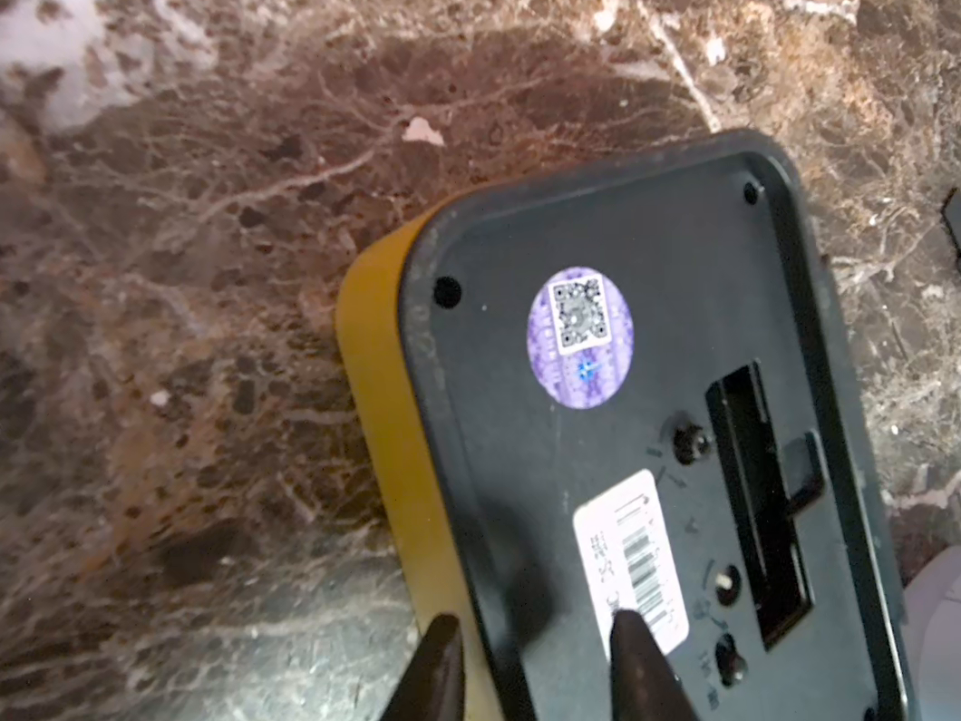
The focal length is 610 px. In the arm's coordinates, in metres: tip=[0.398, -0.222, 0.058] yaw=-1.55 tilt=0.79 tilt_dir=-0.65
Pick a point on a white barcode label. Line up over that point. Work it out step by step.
White barcode label: at (616, 524)
Spot straight below the gripper: (531, 643)
Error right in the image ≈ 0.019 m
Error up in the image ≈ 0.014 m
Image right, in the arm's axes = (cos(yaw), sin(yaw)) = (cos(-1.55), sin(-1.55)) = (0.021, -1.000)
Image up, in the arm's axes = (-sin(yaw), cos(yaw)) = (1.000, 0.021)
Move = error right × image right + error up × image up = 0.019 × (0.021, -1.000) + 0.014 × (1.000, 0.021) = (0.014, -0.019) m
Target = tip + move = (0.398, -0.222) + (0.014, -0.019) = (0.412, -0.241) m
Distance to move = √(0.014² + (-0.019)²) = 0.024 m
Lined up already (within 0.02 m)? 0.024 ≥ 0.02, so no
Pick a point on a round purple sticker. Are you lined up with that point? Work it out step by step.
Round purple sticker: at (580, 316)
Spot straight below the gripper: (531, 643)
Error right in the image ≈ 0.011 m
Error up in the image ≈ 0.049 m
Image right, in the arm's axes = (cos(yaw), sin(yaw)) = (cos(-1.55), sin(-1.55)) = (0.021, -1.000)
Image up, in the arm's axes = (-sin(yaw), cos(yaw)) = (1.000, 0.021)
Move = error right × image right + error up × image up = 0.011 × (0.021, -1.000) + 0.049 × (1.000, 0.021) = (0.049, -0.010) m
Target = tip + move = (0.398, -0.222) + (0.049, -0.010) = (0.447, -0.232) m
Distance to move = √(0.049² + (-0.010)²) = 0.050 m
Lined up (within 0.02 m)? 0.050 ≥ 0.02, so no
